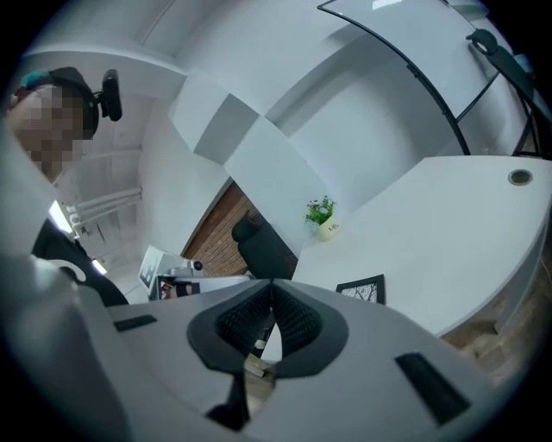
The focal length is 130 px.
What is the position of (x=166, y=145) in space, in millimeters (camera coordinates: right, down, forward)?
(-1128, -748, 1016)

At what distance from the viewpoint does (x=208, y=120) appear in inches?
21.97

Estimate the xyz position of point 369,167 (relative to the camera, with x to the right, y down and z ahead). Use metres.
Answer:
(0.554, -0.293, 0.644)

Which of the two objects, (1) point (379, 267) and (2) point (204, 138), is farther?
(2) point (204, 138)

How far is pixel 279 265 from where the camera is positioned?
82.5 cm

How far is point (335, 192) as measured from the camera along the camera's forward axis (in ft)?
2.51

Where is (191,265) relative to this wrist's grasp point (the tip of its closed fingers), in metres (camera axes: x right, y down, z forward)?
(-0.138, 0.030, 0.092)

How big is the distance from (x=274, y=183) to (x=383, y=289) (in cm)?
64.5

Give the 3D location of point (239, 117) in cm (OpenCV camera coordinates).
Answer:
(-19.2, -53.4, 58.8)

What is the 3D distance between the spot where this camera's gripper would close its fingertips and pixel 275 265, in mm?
789

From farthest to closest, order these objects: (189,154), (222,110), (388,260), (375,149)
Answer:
(189,154), (375,149), (222,110), (388,260)

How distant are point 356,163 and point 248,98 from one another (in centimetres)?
74.1

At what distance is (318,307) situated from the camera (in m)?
0.06

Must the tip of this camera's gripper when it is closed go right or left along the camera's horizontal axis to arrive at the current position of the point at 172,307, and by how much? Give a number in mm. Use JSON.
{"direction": "left", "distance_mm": 47}

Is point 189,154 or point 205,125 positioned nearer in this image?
point 205,125

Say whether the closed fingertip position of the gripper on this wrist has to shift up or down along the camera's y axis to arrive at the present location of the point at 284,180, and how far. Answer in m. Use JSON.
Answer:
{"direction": "up", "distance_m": 0.249}

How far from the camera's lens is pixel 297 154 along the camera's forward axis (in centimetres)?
61.2

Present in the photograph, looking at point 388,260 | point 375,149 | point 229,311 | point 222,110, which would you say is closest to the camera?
point 229,311

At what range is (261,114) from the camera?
0.61 metres

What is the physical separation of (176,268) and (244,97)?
907 mm

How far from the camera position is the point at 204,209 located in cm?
106.4

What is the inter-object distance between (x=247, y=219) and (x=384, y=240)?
0.75 m

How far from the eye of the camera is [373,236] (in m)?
0.34

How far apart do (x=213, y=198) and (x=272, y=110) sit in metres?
0.76

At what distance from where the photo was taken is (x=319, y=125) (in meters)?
0.67

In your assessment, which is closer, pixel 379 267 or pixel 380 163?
pixel 379 267

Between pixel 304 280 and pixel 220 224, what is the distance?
1052 mm
